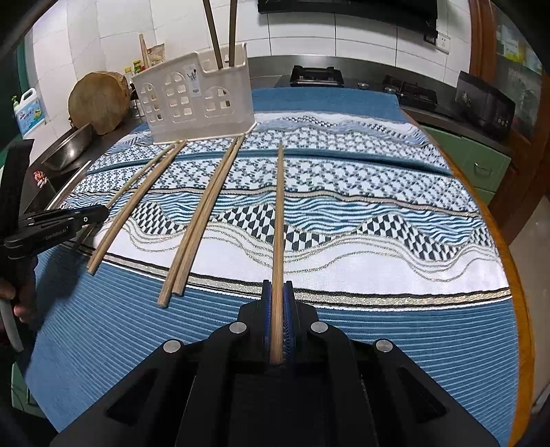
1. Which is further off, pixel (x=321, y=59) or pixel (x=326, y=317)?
pixel (x=321, y=59)
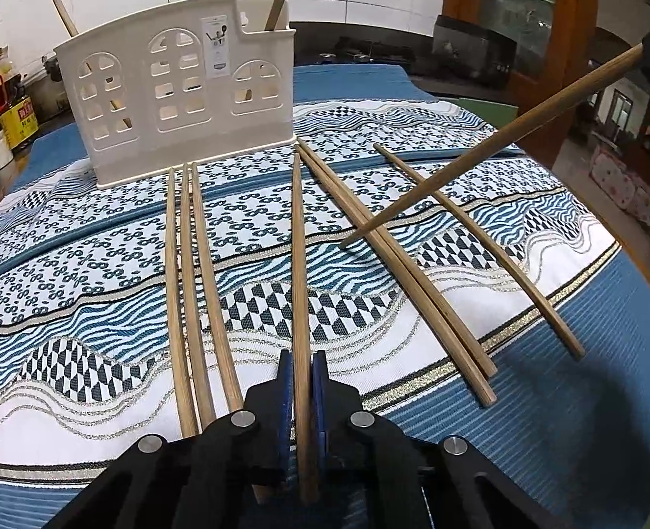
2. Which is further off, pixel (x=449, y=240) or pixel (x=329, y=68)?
pixel (x=329, y=68)
